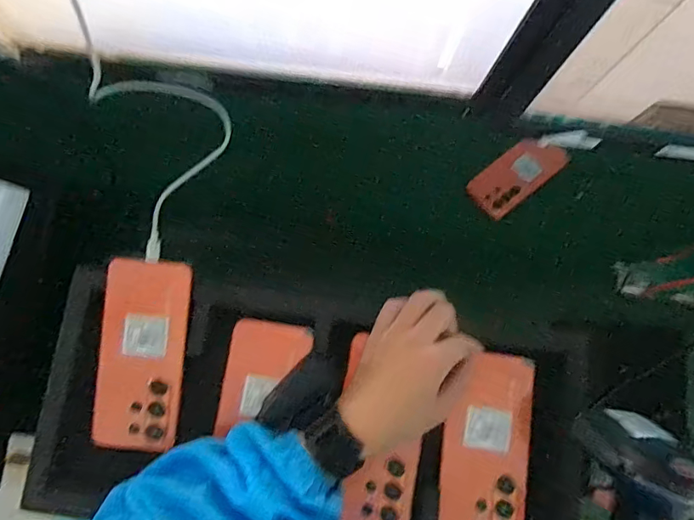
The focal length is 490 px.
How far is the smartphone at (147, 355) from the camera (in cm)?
45.7
